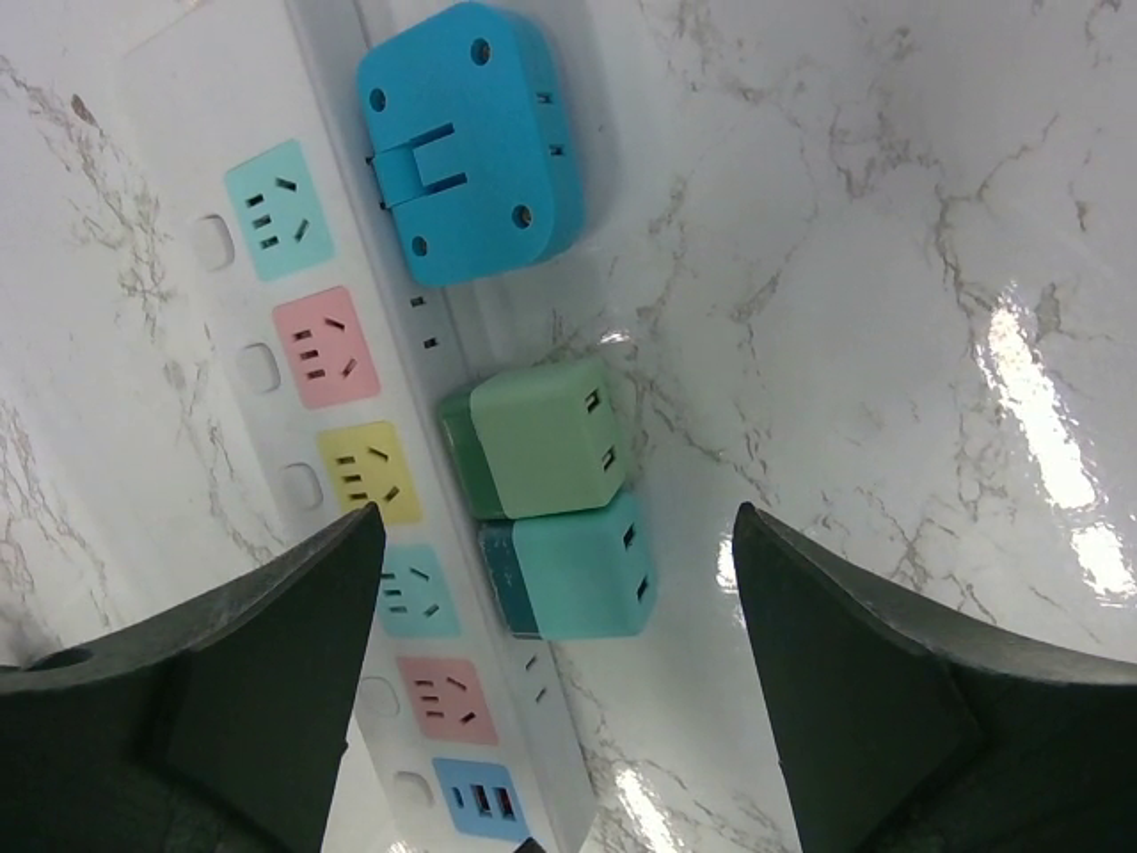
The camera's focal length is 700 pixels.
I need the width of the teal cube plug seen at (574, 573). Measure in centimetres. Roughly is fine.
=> About 5 cm across.
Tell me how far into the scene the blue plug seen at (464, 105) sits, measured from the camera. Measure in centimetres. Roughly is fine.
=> Roughly 17 cm from the viewpoint.
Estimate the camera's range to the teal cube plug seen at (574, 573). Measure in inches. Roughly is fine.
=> Depth: 8 in.
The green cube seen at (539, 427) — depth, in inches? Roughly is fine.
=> Roughly 8 in.
